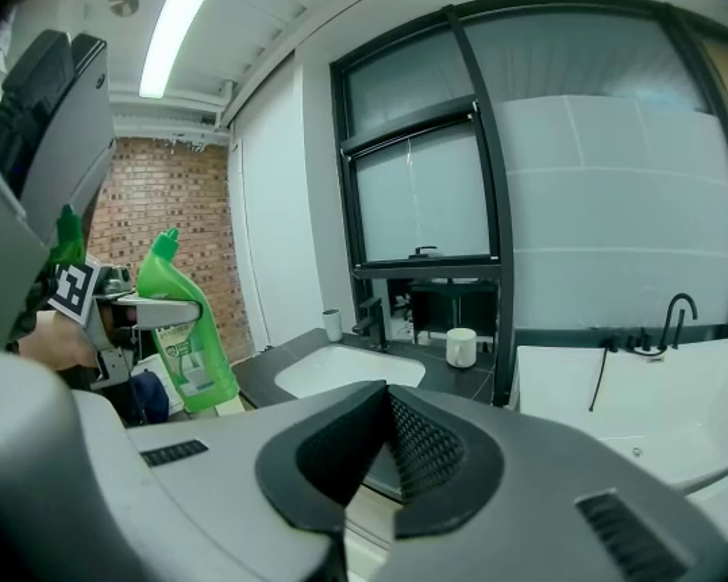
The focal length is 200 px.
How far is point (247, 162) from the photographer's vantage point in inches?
58.63

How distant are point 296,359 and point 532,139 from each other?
4.712 feet

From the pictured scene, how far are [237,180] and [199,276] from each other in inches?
38.34

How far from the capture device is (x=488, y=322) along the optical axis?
103.2 centimetres

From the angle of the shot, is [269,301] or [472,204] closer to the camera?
[472,204]

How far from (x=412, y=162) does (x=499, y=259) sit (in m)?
0.724

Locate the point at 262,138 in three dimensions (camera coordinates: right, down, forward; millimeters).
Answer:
(-818, -1171, 1290)

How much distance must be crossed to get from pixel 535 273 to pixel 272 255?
166.9 cm

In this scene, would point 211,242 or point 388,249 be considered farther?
point 211,242

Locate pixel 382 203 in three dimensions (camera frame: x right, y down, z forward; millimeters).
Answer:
(111, -549, 1204)

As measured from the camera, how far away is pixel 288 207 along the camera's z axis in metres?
1.208

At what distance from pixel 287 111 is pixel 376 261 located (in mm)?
1201

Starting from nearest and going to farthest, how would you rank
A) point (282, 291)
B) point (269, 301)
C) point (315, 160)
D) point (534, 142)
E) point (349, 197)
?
point (534, 142), point (315, 160), point (349, 197), point (282, 291), point (269, 301)

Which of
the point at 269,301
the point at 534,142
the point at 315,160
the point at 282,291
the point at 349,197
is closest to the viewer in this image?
the point at 534,142

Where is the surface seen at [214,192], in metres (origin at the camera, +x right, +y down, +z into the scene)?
(-1.538, -0.970, 1.715)

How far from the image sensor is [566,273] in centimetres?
71.0

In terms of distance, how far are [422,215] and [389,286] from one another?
59.1 centimetres

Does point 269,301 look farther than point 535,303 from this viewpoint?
Yes

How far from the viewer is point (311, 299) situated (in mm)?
1253

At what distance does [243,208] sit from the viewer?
5.430 feet

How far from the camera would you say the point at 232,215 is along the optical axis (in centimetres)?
184.8

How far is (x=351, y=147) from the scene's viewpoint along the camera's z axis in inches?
44.33

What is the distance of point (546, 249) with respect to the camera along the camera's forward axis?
74.7 cm
